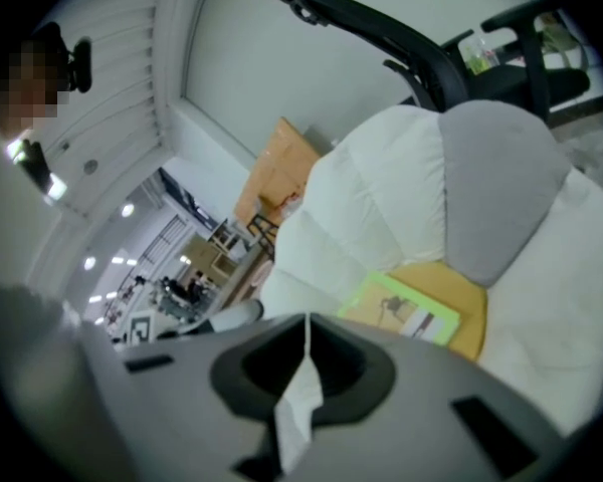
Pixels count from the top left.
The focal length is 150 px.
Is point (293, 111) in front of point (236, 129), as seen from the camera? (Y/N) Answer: Y
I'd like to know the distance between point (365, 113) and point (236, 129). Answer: Approx. 1388 millimeters
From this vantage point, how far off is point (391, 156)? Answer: Approx. 256 millimeters
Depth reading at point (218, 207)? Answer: Approx. 2797 millimeters
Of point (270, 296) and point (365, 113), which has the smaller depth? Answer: Point (270, 296)
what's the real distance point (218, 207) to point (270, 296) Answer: Approx. 2928 millimeters
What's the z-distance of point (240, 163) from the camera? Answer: Approx. 1576 millimeters
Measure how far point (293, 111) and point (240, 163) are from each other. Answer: Approx. 843 millimeters
